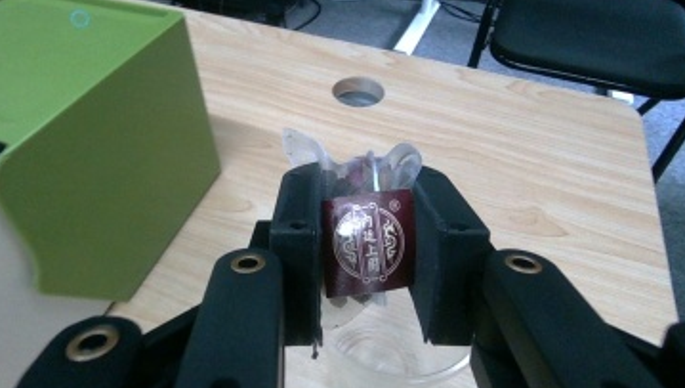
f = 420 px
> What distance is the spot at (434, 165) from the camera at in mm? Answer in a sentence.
From where the picture was taken, the spot at (434, 165) is about 337 millimetres away.
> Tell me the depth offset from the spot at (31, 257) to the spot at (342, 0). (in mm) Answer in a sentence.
Behind the spot at (31, 257), at a greater camera distance, sits the spot at (342, 0), by 1673 millimetres.
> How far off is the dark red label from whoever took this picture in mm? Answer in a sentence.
The distance from the camera to the dark red label is 89 millimetres.
